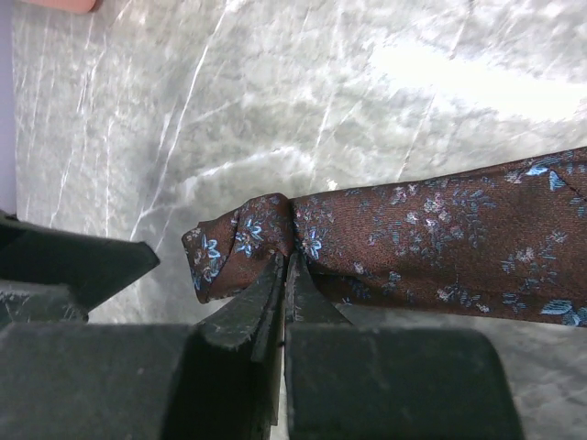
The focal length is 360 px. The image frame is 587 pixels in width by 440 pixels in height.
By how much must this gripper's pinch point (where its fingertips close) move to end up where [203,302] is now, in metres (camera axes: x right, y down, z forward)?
(-0.040, 0.020, 0.017)

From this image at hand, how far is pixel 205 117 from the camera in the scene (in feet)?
0.615

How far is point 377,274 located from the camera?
0.394ft

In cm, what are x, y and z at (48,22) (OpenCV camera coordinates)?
(-23.2, -18.0, 32.8)

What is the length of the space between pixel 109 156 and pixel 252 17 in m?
0.175

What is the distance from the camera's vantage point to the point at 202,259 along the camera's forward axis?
161 mm

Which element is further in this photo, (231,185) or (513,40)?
(231,185)

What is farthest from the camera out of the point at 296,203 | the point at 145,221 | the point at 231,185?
the point at 145,221

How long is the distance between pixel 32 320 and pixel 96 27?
0.242 metres

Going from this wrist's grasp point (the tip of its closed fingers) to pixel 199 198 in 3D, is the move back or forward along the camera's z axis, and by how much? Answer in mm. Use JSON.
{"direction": "forward", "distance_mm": 51}

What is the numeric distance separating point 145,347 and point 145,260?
167 millimetres

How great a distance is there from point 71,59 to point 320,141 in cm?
28.0

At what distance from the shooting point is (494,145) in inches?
3.98

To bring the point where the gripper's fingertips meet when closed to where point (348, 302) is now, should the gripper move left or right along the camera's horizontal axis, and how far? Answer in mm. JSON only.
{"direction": "right", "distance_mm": 23}

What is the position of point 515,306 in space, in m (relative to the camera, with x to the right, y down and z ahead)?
(0.058, 0.024, 0.097)

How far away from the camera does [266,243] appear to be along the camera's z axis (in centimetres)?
14.3

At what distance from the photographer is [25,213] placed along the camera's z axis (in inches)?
18.55

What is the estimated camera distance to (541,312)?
0.093 m

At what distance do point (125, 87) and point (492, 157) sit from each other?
0.772 feet

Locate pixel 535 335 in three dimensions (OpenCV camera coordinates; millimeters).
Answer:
(66, 33, 100)

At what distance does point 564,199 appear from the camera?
0.083 meters

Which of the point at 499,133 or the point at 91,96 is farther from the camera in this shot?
the point at 91,96

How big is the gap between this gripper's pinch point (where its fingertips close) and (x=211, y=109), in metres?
0.091

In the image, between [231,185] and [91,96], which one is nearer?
[231,185]

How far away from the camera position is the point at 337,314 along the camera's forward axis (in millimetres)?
85

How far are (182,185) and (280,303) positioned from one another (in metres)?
0.133

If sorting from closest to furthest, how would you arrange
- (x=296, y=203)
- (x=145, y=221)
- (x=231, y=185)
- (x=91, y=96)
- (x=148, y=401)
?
(x=148, y=401) → (x=296, y=203) → (x=231, y=185) → (x=145, y=221) → (x=91, y=96)
